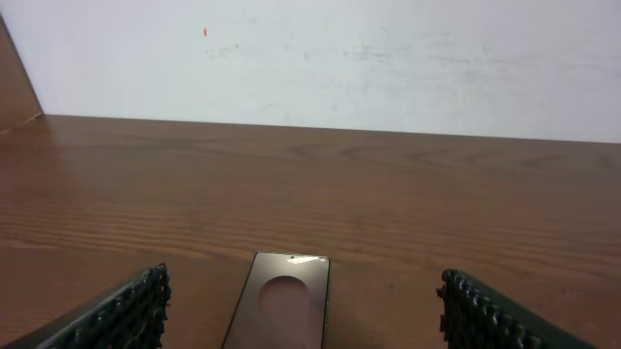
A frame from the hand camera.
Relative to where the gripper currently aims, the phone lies 27 mm left and 147 mm down.
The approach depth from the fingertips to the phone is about 106 mm.
